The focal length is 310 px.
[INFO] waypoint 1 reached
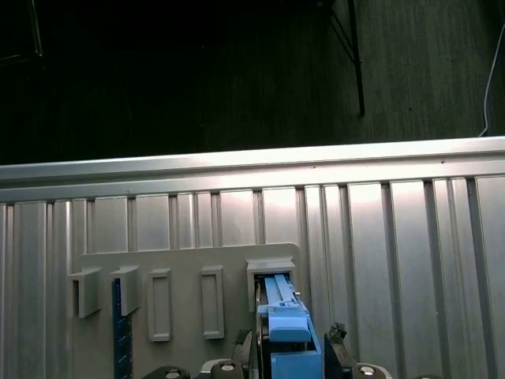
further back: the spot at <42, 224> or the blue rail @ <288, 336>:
the spot at <42, 224>
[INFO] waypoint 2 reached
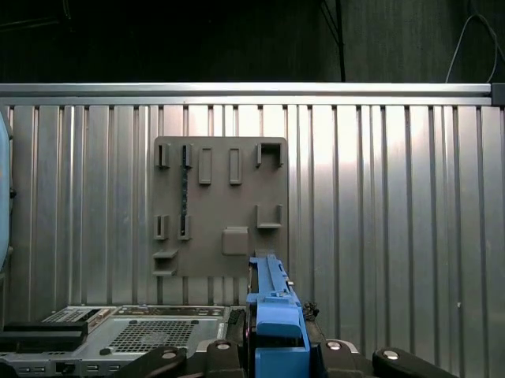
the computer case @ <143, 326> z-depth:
393 millimetres
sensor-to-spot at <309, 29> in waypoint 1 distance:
1043 millimetres
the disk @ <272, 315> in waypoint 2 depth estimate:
125 millimetres
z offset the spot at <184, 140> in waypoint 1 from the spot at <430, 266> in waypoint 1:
742 millimetres
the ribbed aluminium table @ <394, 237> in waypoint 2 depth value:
492 millimetres
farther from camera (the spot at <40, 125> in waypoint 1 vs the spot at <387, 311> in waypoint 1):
the spot at <40, 125> in waypoint 1
